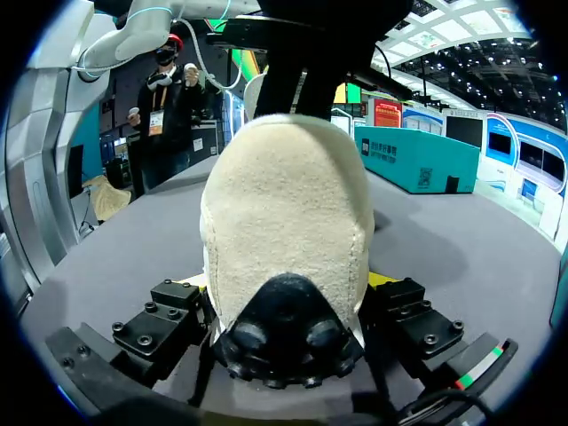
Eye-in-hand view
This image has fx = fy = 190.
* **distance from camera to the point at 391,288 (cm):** 7.0
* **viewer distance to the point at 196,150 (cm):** 207.0
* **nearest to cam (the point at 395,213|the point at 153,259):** point at 153,259
